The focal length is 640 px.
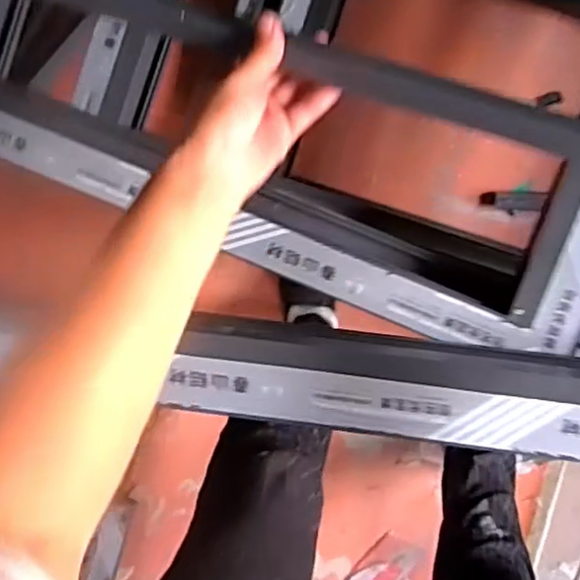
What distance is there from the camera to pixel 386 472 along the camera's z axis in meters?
1.195

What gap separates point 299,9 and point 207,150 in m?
0.518

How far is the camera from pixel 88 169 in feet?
2.299

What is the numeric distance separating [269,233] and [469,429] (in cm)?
26.5

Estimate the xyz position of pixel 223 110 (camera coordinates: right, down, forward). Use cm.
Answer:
(-4.1, -12.0, 42.5)

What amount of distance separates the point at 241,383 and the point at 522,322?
26.4cm

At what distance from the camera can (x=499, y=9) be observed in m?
0.882

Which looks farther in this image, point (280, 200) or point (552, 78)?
point (552, 78)

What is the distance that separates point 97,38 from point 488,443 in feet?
2.168

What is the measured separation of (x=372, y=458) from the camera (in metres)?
1.205

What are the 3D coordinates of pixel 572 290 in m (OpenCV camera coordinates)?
(0.273, 0.001, 0.589)

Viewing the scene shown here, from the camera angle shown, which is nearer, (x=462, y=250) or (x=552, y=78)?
(x=462, y=250)

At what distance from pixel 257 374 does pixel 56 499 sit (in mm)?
273

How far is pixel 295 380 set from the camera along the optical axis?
597mm

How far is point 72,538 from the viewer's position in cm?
34.4

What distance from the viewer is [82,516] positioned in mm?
349

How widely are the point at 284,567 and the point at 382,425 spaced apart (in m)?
0.153

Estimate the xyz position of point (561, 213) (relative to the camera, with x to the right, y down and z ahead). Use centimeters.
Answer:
(26.7, -7.4, 59.3)

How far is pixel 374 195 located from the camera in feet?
3.226

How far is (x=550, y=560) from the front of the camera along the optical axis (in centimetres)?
112.0
